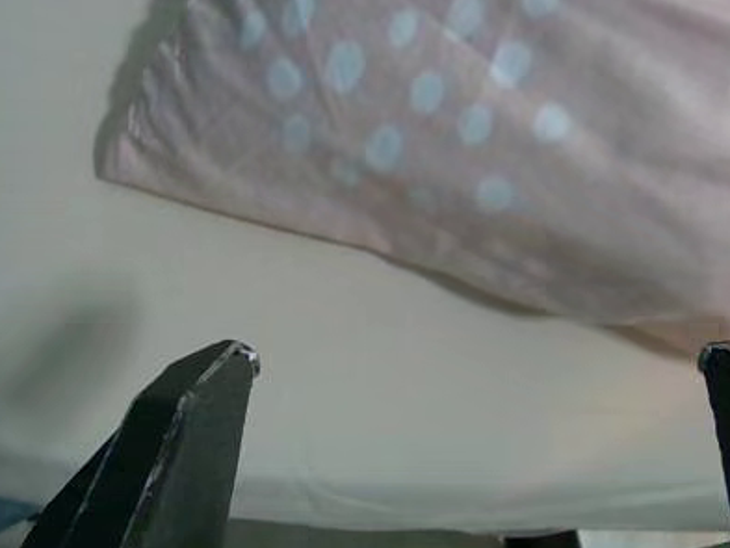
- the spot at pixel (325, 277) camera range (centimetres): 31.2
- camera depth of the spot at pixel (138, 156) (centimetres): 30.8
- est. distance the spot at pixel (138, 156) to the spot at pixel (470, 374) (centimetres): 16.1
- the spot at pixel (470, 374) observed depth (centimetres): 31.2
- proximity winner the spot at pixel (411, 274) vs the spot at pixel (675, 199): spot at pixel (675, 199)
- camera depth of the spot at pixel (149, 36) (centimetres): 32.7
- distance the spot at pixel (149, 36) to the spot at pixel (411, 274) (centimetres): 14.9
